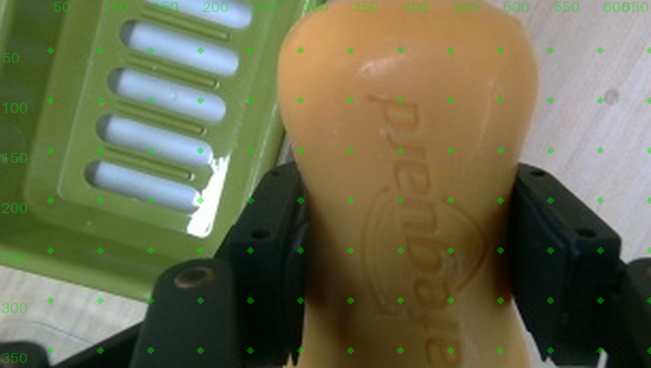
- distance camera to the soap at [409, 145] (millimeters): 78
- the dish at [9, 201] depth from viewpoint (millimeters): 163
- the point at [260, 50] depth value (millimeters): 167
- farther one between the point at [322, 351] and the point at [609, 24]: point at [609, 24]
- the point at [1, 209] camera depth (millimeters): 160
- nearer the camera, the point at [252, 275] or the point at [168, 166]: point at [252, 275]
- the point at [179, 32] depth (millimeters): 168
